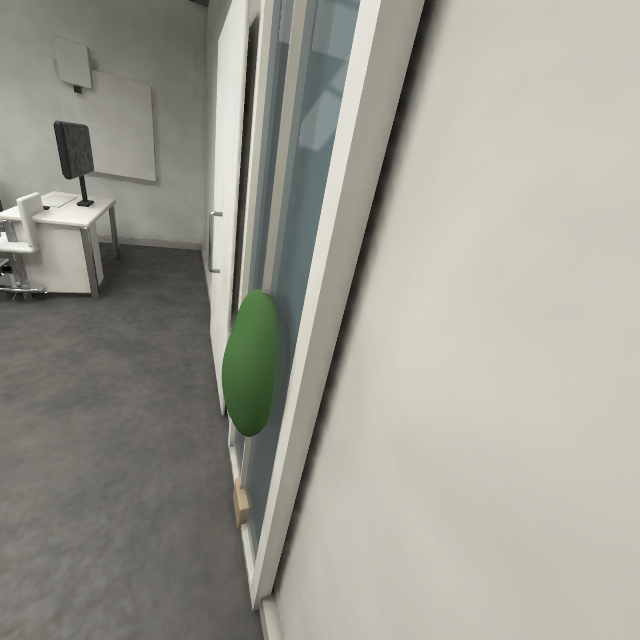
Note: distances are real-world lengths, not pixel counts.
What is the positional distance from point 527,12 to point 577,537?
0.469 metres

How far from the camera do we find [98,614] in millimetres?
1043

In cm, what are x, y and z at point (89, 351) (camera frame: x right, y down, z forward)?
(-175.1, 23.9, 221.4)

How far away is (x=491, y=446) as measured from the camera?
310mm

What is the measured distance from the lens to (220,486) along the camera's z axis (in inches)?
59.85

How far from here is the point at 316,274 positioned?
534 mm

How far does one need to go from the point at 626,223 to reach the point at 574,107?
10.9 cm

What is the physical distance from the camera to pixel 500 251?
0.298 meters

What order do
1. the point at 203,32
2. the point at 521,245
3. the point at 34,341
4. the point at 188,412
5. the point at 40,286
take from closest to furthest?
1. the point at 521,245
2. the point at 188,412
3. the point at 34,341
4. the point at 40,286
5. the point at 203,32

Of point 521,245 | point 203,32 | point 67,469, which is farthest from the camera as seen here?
point 203,32

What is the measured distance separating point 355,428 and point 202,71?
5.010 meters

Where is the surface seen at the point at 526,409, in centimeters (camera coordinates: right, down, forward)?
(19.7, 8.5, 27.8)

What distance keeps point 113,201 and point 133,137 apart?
1.034 m

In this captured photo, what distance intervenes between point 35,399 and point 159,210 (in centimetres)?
345.3

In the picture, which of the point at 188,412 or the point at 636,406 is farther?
the point at 188,412

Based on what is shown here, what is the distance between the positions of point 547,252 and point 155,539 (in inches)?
66.91

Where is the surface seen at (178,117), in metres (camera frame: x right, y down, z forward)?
(-1.916, -2.741, 3.947)

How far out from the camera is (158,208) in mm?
4371

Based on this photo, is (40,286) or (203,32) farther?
(203,32)

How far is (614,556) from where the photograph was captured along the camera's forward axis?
0.727 feet

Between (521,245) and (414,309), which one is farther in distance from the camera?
(414,309)

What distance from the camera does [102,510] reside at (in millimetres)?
1324

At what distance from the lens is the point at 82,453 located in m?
1.532
